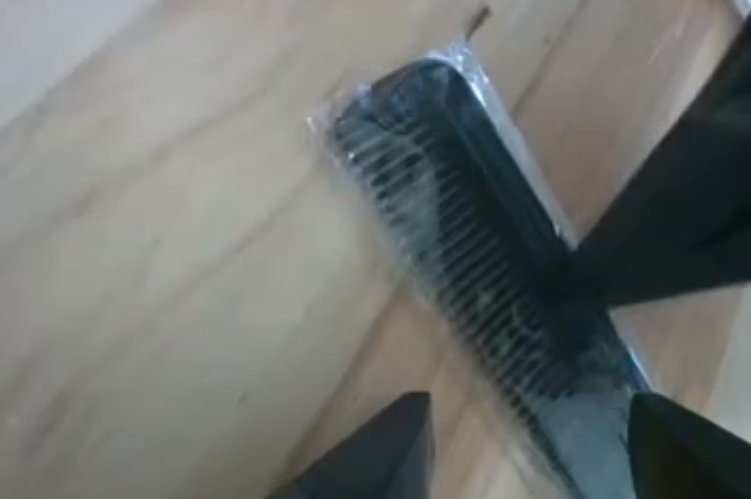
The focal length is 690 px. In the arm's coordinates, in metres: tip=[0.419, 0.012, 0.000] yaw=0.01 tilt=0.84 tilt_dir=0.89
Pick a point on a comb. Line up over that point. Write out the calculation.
Comb: pixel (474, 286)
Spot straight below the gripper: (488, 430)
Gap right in the picture ≈ -0.004 m
Gap up in the picture ≈ 0.025 m
Picture right, in the arm's axes = (cos(yaw), sin(yaw)) = (cos(0.01), sin(0.01)) = (1.000, 0.010)
Picture up, in the arm's axes = (-sin(yaw), cos(yaw)) = (-0.010, 1.000)
Move = gap right · picture right + gap up · picture up = -0.004 · (1.000, 0.010) + 0.025 · (-0.010, 1.000) = (-0.004, 0.025) m
Target = tip + move = (0.419, 0.012) + (-0.004, 0.025) = (0.415, 0.037) m
Distance to move = √((-0.004)² + 0.025²) = 0.025 m
Lined up before the move (within 0.02 m)? 0.025 ≥ 0.02, so no
